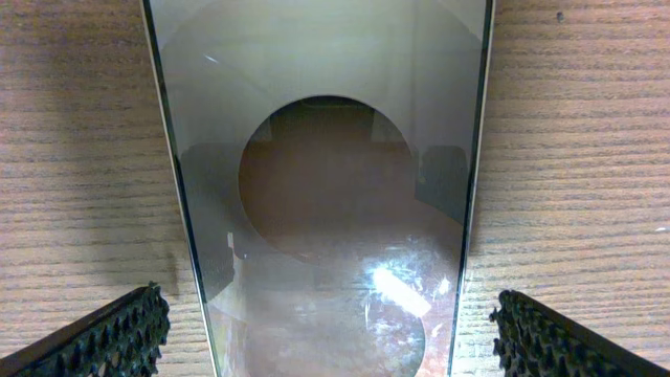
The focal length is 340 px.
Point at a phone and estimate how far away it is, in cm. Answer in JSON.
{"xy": [321, 93], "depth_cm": 8.5}
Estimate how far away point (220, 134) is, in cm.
8.7
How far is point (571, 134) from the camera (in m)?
0.098
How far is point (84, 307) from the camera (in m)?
0.105
